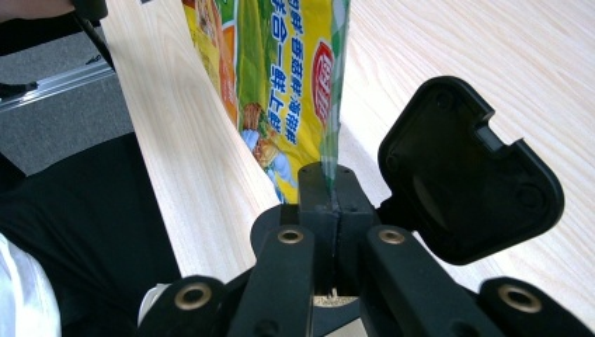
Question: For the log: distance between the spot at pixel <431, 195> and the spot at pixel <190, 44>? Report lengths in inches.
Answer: It comes to 13.0 inches.

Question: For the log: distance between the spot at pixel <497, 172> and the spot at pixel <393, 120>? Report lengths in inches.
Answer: It comes to 7.8 inches.

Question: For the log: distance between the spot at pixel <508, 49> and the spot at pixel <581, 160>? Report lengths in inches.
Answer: It comes to 5.7 inches.

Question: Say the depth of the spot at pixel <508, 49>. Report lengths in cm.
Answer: The camera is 34.4 centimetres from the spot at pixel <508, 49>.

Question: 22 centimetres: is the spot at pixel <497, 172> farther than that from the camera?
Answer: No

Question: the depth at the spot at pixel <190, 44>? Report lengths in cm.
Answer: The spot at pixel <190, 44> sits about 36.4 centimetres away.

